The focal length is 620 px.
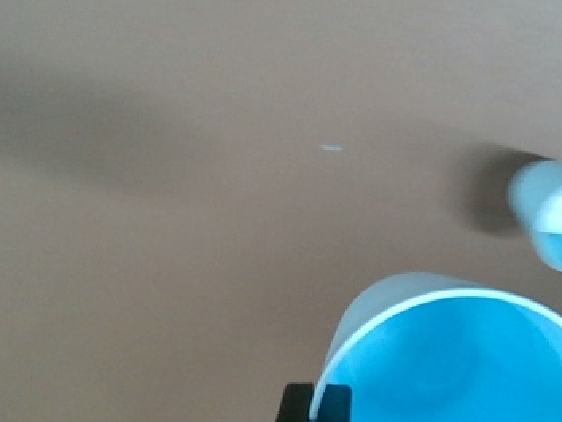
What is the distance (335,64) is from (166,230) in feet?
0.624

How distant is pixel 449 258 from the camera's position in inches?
20.72

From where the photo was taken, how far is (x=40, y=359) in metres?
0.557

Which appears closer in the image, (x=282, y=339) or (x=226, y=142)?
(x=226, y=142)

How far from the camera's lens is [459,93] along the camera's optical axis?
0.475m

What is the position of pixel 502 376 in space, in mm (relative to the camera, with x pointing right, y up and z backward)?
(74, -55, -198)

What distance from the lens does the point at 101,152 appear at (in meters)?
0.493

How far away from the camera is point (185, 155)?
1.618 feet

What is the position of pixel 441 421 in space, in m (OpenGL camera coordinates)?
(0.056, -0.074, -0.211)

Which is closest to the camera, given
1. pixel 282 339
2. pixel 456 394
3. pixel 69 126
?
pixel 456 394

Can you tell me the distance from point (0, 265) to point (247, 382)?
0.753 feet

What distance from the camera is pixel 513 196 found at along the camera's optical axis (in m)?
0.501

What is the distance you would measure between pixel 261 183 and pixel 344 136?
77 millimetres

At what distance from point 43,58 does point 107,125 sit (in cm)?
6.3

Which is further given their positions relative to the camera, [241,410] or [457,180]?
[241,410]

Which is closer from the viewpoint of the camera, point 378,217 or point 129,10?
point 129,10

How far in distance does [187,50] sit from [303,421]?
0.371 meters

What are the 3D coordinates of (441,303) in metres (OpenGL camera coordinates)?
(0.059, -0.034, -0.220)

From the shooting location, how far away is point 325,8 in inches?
17.83

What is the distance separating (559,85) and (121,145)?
0.348 metres

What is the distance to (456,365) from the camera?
21.6 cm

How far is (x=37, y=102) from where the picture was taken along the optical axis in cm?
47.9

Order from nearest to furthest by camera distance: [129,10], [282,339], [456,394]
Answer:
1. [456,394]
2. [129,10]
3. [282,339]
